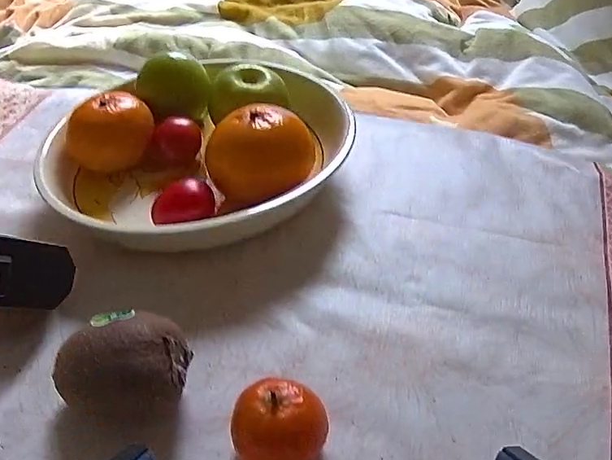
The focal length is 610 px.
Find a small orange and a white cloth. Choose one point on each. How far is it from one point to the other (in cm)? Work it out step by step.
Small orange: pixel (278, 418), depth ≈ 22.7 cm
White cloth: pixel (440, 297), depth ≈ 30.8 cm
Difference in the image plane ≈ 9.1 cm
Depth difference = 30.8 − 22.7 = 8.1 cm
Total distance = √(difference in the image plane² + depth difference²) = √(9.1² + 8.1²) = 12.2 cm
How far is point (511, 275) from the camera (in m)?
0.319
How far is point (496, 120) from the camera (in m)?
0.725
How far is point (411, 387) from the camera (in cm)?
27.2
